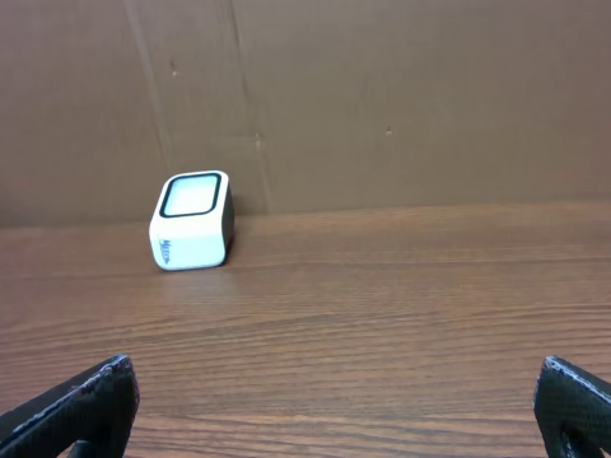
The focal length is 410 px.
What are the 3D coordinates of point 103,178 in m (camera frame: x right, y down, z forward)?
(-0.321, -0.080, 0.681)

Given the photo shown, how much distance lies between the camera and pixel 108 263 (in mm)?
569

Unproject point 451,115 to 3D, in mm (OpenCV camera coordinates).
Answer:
(202, -158, 557)

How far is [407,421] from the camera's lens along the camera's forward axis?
0.935 ft

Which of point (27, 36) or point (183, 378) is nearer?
point (183, 378)

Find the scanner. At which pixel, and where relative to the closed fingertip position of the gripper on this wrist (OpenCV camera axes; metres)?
(194,220), offset (-0.140, -0.044, 0.415)

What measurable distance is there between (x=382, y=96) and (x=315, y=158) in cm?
13.1

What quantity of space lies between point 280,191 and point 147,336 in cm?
30.6

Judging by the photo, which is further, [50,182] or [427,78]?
[50,182]

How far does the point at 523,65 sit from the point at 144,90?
1.718 ft

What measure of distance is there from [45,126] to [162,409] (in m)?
0.53

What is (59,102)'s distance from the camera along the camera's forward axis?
24.96 inches

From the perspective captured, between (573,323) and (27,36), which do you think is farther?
(27,36)

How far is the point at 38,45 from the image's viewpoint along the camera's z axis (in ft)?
1.97

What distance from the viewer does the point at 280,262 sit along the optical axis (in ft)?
1.68

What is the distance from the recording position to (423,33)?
0.52 metres

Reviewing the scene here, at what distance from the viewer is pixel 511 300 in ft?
1.27

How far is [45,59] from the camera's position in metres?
0.61
